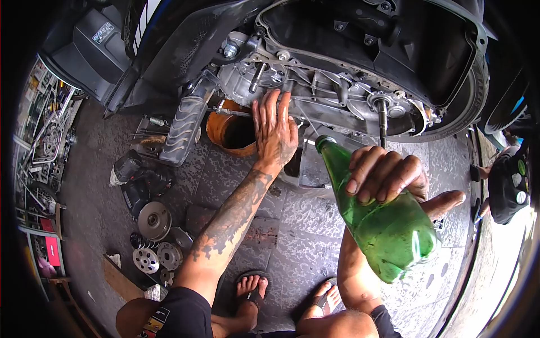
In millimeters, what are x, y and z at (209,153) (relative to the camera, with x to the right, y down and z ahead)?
(-243, -53, 582)

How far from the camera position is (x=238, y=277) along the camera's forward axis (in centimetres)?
47.2

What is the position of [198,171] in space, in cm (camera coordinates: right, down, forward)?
(-27.8, 1.3, 56.3)

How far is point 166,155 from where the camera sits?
14.7cm

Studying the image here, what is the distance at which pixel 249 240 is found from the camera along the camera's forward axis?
18.68 inches

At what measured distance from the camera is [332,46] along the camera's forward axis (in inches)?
7.38

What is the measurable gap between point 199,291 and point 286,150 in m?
0.285

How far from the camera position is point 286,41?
190 mm

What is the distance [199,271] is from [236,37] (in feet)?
1.124

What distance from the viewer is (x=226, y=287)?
454 millimetres

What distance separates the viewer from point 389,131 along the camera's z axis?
1.103 ft

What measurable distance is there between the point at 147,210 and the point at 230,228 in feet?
1.392

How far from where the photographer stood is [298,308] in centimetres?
43.7

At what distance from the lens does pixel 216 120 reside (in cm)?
54.3

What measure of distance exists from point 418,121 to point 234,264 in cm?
63.8

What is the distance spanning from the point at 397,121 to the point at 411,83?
0.160 metres

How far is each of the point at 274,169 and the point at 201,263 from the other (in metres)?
0.216

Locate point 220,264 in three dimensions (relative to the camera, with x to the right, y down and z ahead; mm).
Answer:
(-95, 157, 241)
